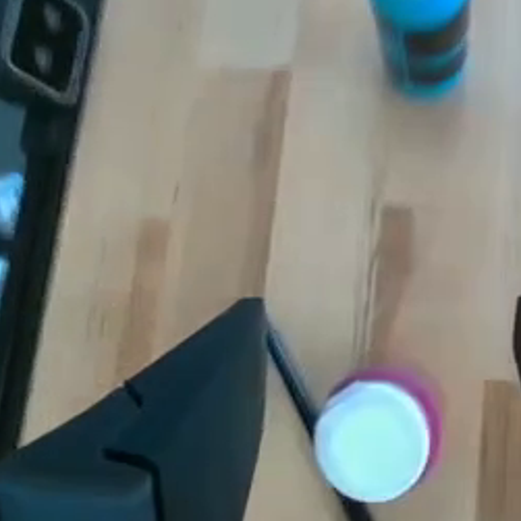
Q: Were the wrist camera rolled upside down about its lens axis, would the thin dark brush at column 297, row 391 show up to the left or right of the white cap at column 376, row 434?
1: right
2: left
A: 1
Q: If the white cap at column 376, row 434 and the thin dark brush at column 297, row 391 swapped places, on which side of the white cap at column 376, row 434 would the thin dark brush at column 297, row 391 then be in the image, left or right?
1: left
2: right
A: 2
Q: Does the thin dark brush at column 297, row 391 fail to be nearer the camera than the white cap at column 376, row 434?
1: no
2: yes
A: 2
